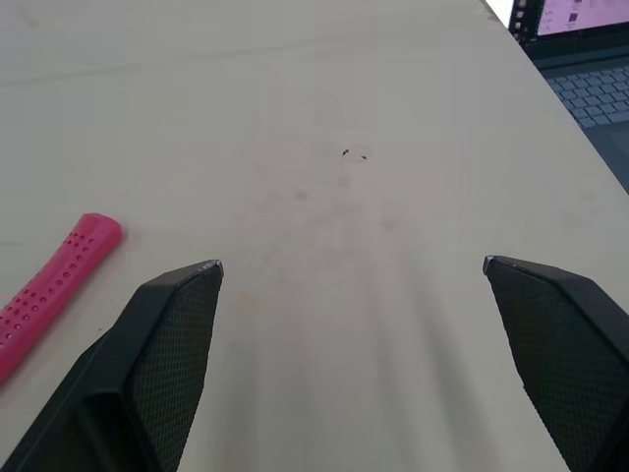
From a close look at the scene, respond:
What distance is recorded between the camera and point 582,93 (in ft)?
1.923

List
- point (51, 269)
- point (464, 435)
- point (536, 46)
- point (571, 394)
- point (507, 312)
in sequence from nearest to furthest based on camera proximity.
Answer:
point (571, 394)
point (507, 312)
point (464, 435)
point (51, 269)
point (536, 46)

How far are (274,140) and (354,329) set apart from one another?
0.129m

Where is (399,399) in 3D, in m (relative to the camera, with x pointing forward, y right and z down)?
(0.151, 0.034, 0.062)

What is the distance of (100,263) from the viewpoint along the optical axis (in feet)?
0.638

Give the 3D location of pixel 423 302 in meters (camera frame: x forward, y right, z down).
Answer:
(0.173, 0.049, 0.028)

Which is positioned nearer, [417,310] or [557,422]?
[557,422]

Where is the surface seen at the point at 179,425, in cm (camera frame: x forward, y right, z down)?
(7.2, -2.5, 3.4)

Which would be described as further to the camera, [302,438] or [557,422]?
[302,438]

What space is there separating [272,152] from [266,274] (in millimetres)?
82

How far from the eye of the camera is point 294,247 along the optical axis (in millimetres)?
195

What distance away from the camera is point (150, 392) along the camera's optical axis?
0.062m

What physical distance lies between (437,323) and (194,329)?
11.7 cm

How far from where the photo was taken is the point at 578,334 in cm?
6.6

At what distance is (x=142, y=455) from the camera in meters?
0.060

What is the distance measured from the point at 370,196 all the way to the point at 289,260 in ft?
0.186

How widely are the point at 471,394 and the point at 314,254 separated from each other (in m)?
0.091

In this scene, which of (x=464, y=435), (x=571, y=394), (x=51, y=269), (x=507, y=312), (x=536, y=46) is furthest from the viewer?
(x=536, y=46)

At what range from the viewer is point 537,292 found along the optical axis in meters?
0.079

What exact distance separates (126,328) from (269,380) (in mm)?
102

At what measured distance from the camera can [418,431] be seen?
0.144 metres

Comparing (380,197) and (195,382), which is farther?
(380,197)

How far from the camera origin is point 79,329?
176mm
